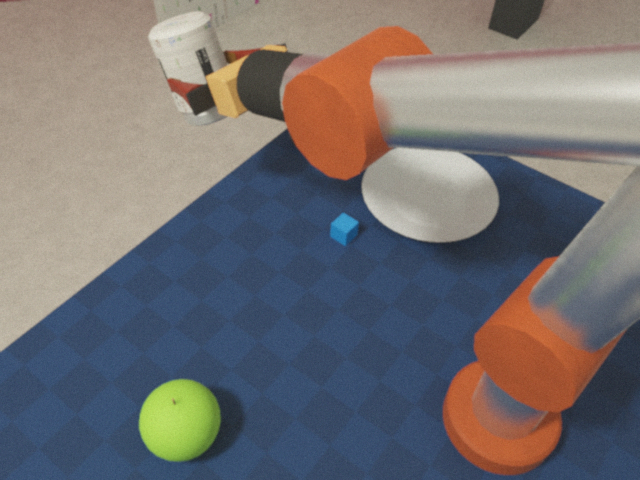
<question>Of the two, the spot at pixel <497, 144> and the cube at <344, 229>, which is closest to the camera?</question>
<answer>spot at pixel <497, 144></answer>
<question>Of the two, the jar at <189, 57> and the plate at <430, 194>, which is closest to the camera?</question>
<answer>jar</answer>
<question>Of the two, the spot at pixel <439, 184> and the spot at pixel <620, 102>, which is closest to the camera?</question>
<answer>spot at pixel <620, 102></answer>
